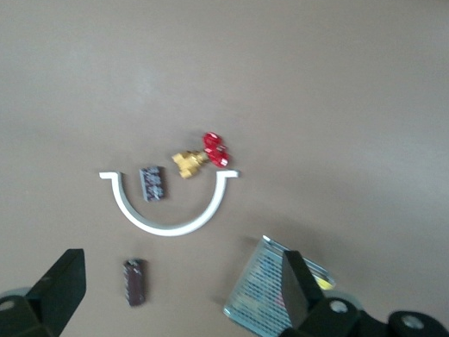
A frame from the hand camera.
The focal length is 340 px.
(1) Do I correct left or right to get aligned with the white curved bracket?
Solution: Left.
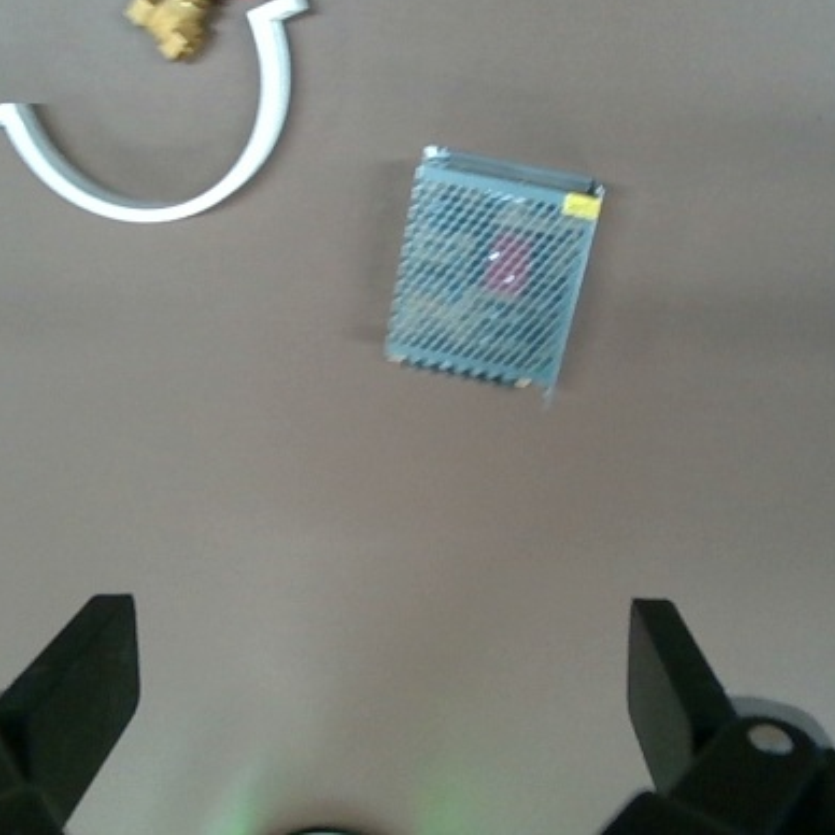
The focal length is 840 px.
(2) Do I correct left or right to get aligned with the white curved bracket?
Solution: Left.
